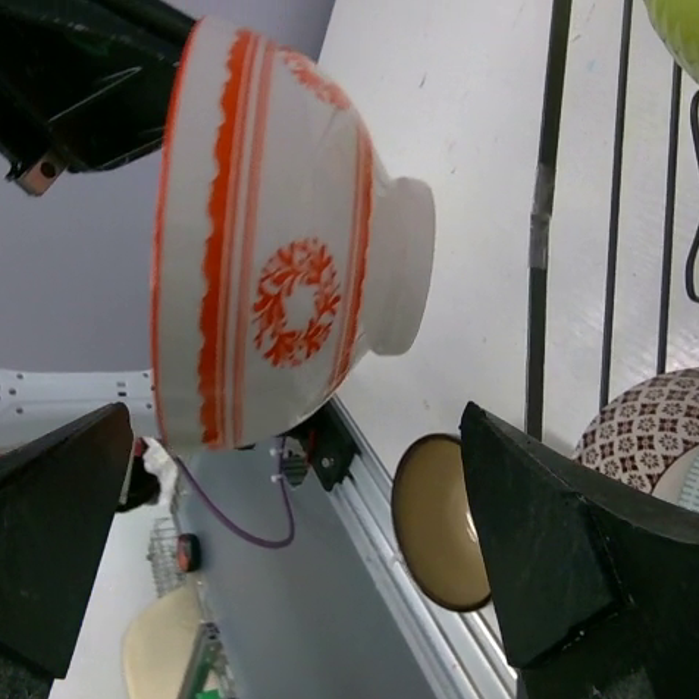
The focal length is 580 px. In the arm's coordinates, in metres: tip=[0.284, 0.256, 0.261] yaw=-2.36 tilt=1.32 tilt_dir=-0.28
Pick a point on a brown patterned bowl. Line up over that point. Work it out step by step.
Brown patterned bowl: at (643, 441)
Spot straight below the gripper: (658, 419)
Offset right in the picture ≈ -0.004 m
Offset up in the picture ≈ -0.009 m
Picture right, in the arm's axes = (cos(yaw), sin(yaw)) = (cos(-2.36), sin(-2.36)) = (-0.710, -0.704)
Picture up, in the arm's axes = (-sin(yaw), cos(yaw)) = (0.704, -0.710)
Move = offset right × picture right + offset up × picture up = -0.004 × (-0.710, -0.704) + (-0.009) × (0.704, -0.710) = (-0.003, 0.009) m
Goal = tip + move = (0.284, 0.256) + (-0.003, 0.009) = (0.281, 0.265) m
Length of the move = √((-0.003)² + 0.009²) = 0.009 m
Lined up already (within 0.02 m)? 0.009 < 0.02, so yes
